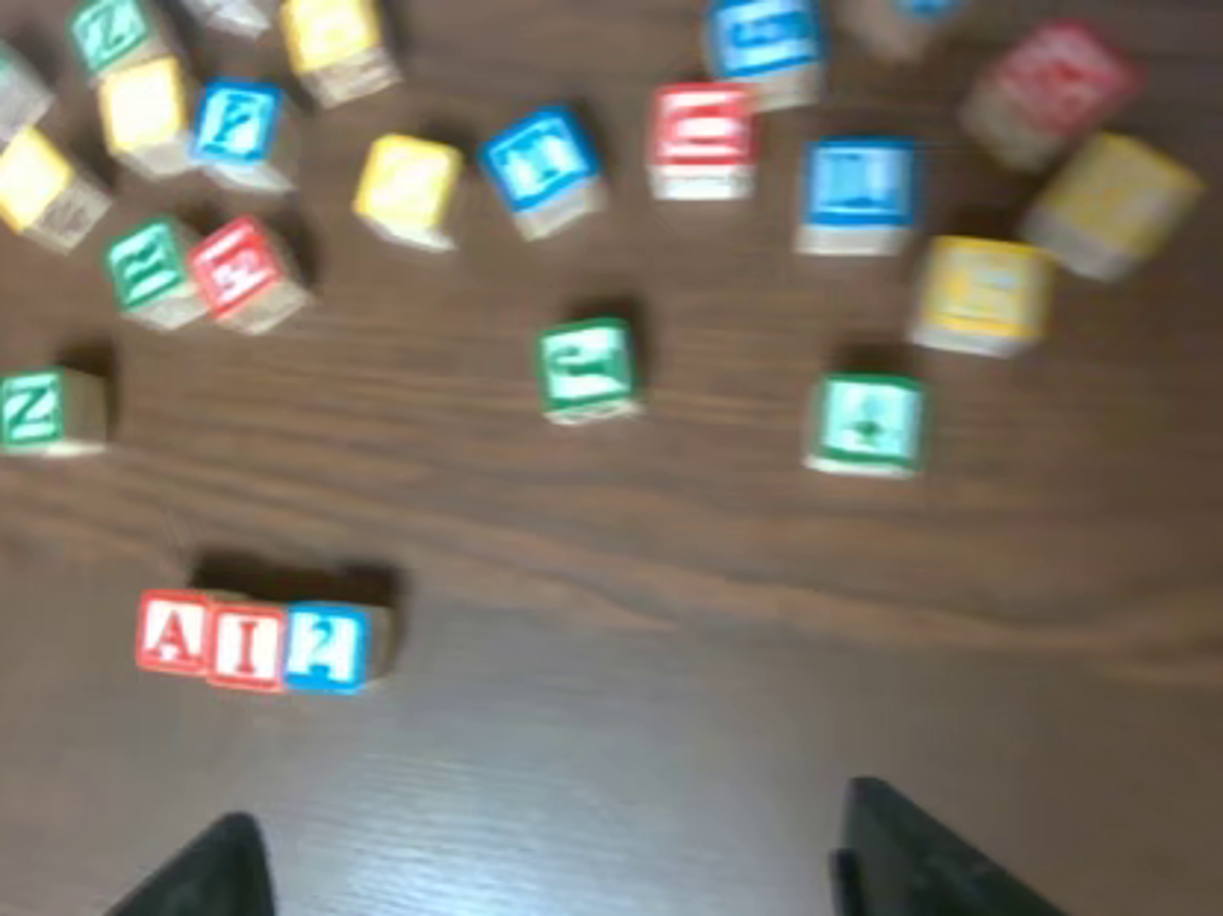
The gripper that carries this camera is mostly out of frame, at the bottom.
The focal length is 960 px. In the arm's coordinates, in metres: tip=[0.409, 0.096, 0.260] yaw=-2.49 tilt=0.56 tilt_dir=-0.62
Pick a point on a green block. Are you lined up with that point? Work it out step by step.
Green block: pixel (584, 357)
Spot straight below the gripper: (659, 692)
Offset right in the image: about -0.023 m
Offset up in the image: about 0.118 m
Image right, in the arm's axes = (cos(yaw), sin(yaw)) = (cos(-2.49), sin(-2.49)) = (-0.795, -0.606)
Image up, in the arm's axes = (-sin(yaw), cos(yaw)) = (0.606, -0.795)
Move = offset right * image right + offset up * image up = -0.023 * (-0.795, -0.606) + 0.118 * (0.606, -0.795) = (0.090, -0.080) m
New position = tip + move = (0.409, 0.096) + (0.090, -0.080) = (0.499, 0.016) m
Length of the move = sqrt(0.090^2 + (-0.080)^2) = 0.120 m
Lined up (within 0.02 m)? 0.120 >= 0.02, so no
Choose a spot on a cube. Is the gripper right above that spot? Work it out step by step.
Cube: pixel (1115, 204)
Spot straight below the gripper: (659, 692)
Offset right in the image: about 0.150 m
Offset up in the image: about 0.160 m
Image right, in the arm's axes = (cos(yaw), sin(yaw)) = (cos(-2.49), sin(-2.49)) = (-0.795, -0.606)
Image up, in the arm's axes = (-sin(yaw), cos(yaw)) = (0.606, -0.795)
Move = offset right * image right + offset up * image up = 0.150 * (-0.795, -0.606) + 0.160 * (0.606, -0.795) = (-0.022, -0.218) m
New position = tip + move = (0.409, 0.096) + (-0.022, -0.218) = (0.387, -0.122) m
Length of the move = sqrt((-0.022)^2 + (-0.218)^2) = 0.219 m
Lined up (within 0.02 m)? 0.219 >= 0.02, so no
